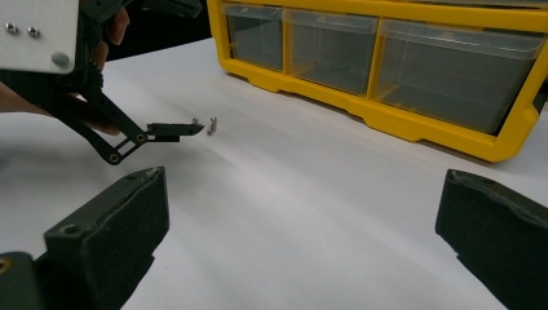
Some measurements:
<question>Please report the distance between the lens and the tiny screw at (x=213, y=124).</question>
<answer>315 millimetres</answer>
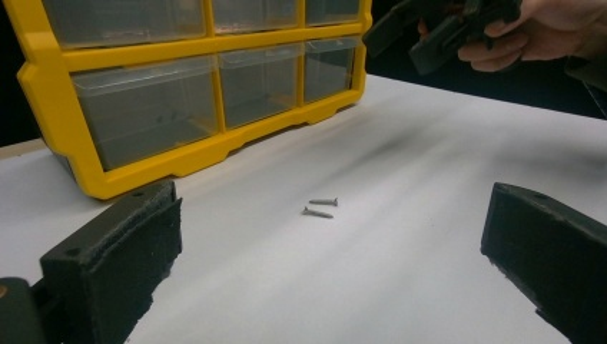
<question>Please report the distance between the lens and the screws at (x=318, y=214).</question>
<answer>256 millimetres</answer>
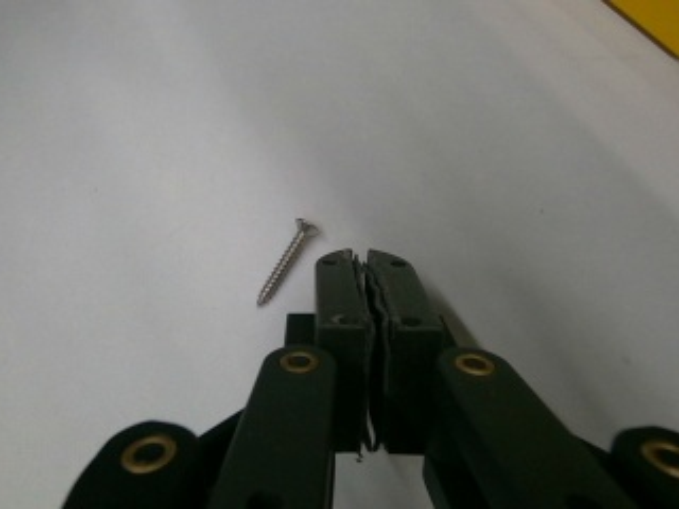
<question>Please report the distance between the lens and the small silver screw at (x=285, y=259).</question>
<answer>120 millimetres</answer>
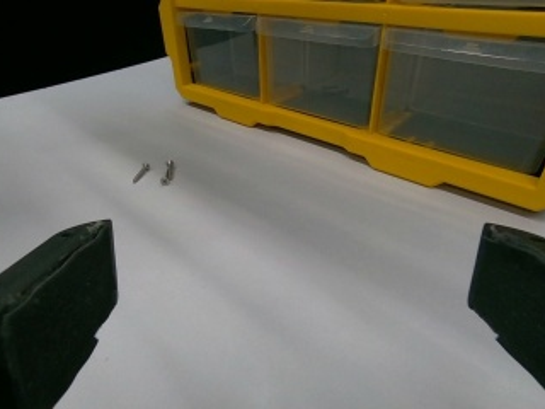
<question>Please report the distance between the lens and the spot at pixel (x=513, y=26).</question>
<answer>210 millimetres</answer>
